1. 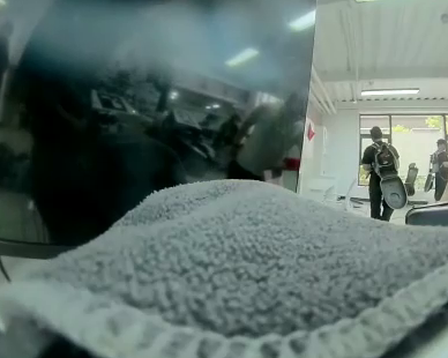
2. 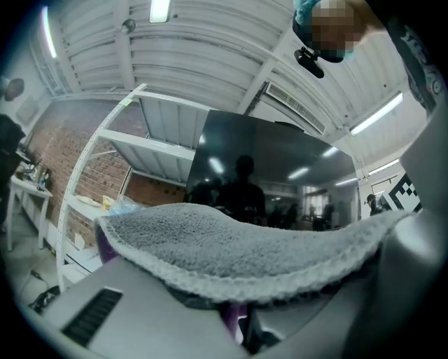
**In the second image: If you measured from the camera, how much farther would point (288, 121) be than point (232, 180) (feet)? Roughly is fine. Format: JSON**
{"value_ft": 3}

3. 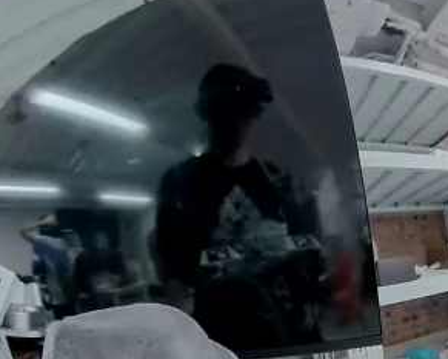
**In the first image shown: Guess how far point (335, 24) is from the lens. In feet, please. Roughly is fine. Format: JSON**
{"value_ft": 5}

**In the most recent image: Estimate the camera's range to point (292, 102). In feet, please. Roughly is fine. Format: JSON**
{"value_ft": 1}

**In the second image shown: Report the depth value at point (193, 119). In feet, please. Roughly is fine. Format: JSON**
{"value_ft": 3}

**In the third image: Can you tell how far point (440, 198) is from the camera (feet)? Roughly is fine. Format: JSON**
{"value_ft": 3}

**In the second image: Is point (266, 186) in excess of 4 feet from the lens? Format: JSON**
{"value": false}

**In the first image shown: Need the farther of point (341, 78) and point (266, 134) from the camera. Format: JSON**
{"value": "point (341, 78)"}

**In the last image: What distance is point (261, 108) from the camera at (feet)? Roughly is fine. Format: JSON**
{"value_ft": 1}

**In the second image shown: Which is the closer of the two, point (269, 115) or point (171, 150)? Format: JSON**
{"value": "point (171, 150)"}

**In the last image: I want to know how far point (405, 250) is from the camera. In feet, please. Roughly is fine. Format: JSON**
{"value_ft": 4}

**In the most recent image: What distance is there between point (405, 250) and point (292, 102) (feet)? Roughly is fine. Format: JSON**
{"value_ft": 4}

